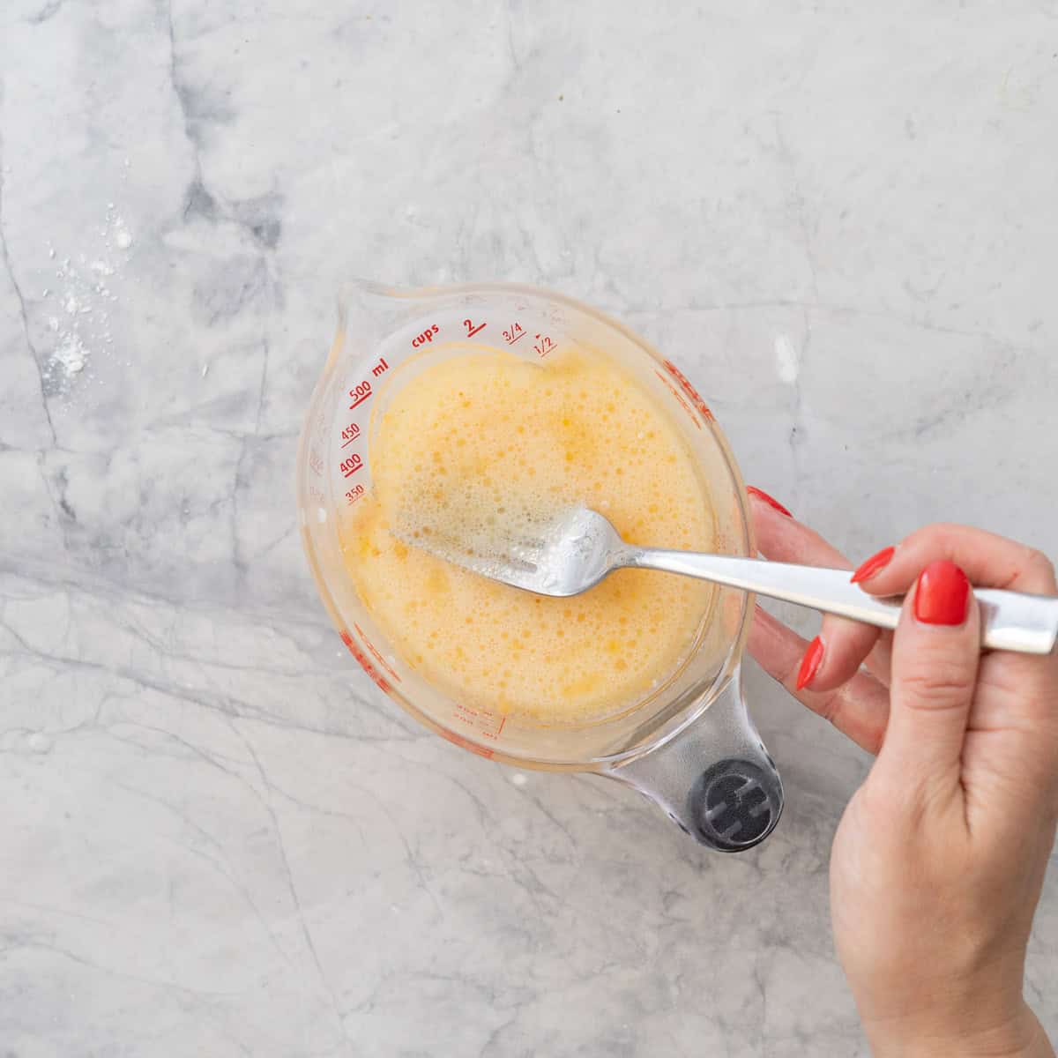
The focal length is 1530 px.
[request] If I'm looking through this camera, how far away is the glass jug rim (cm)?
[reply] 37.8
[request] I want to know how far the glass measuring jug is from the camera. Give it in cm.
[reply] 38.7
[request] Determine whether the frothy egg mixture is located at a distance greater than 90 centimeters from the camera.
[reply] No.
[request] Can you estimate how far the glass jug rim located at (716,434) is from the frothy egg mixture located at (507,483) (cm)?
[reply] 5.3
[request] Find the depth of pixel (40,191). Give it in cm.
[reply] 42.6
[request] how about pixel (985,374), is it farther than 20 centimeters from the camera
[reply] Yes.
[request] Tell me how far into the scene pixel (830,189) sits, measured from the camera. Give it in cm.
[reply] 42.0
